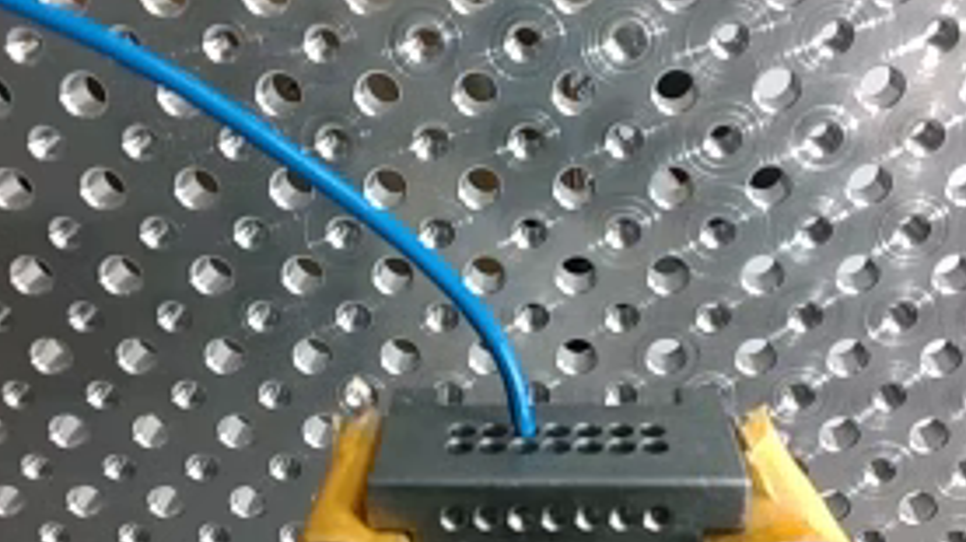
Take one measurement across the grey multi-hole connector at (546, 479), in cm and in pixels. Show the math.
Physical size: about 4.1 cm
Endpoints: (368, 481), (746, 477)
Apparent size = sqrt((746 - 368)^2 + (481 - 477)^2) = 378 px
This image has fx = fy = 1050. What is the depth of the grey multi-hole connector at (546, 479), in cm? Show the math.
Distance = focal length * physical size / apparent size = 1050 * 4.1 / 378 = 11.4 cm
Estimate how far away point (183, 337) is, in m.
0.24
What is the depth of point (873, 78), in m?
0.21
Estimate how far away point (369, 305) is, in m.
0.23
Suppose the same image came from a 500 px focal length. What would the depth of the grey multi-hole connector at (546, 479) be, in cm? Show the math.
Distance = focal length * physical size / apparent size = 500 * 4.1 / 378 = 5.4 cm
